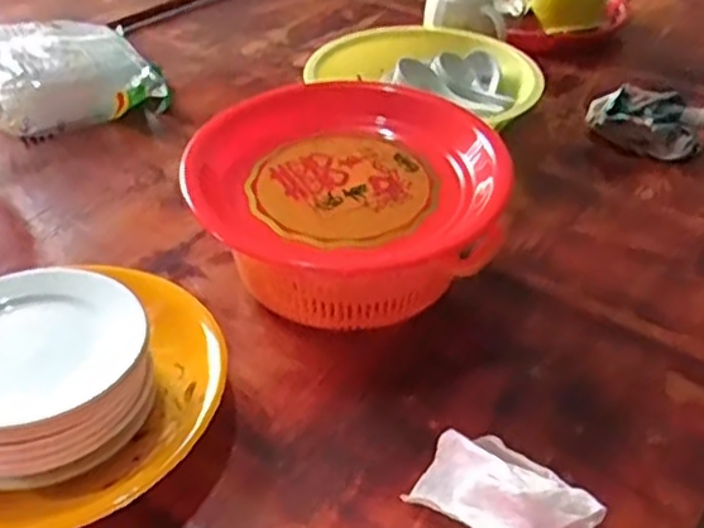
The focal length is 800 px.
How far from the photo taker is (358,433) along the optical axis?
0.54m

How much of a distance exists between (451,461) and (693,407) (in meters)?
0.18

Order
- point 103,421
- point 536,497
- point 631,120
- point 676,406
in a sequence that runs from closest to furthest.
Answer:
point 536,497, point 103,421, point 676,406, point 631,120

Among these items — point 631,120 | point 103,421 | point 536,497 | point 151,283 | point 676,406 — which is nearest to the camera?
point 536,497

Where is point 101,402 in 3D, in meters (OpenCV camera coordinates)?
(-0.157, 0.087, 0.503)

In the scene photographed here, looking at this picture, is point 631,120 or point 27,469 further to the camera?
point 631,120

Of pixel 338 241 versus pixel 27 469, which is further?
pixel 338 241

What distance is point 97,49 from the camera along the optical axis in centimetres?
91.8

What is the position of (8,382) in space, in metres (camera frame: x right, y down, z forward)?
(-0.213, 0.073, 0.499)

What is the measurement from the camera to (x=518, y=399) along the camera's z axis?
0.56 m

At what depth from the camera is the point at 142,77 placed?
2.939ft

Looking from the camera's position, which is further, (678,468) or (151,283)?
(151,283)

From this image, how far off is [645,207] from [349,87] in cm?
29.9

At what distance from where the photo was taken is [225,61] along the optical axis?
3.300ft

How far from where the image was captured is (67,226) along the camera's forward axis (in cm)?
78.4

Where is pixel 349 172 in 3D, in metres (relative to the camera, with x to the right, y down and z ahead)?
(-0.002, -0.076, 0.663)

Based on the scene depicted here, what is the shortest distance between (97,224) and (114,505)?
369 mm

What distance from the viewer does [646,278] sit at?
0.68 metres

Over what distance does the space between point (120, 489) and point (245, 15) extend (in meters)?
0.82

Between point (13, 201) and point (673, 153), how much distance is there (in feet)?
2.25

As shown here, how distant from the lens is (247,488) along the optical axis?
20.34 inches

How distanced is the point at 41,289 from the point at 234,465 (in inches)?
7.08

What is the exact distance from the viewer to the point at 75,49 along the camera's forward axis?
2.968ft
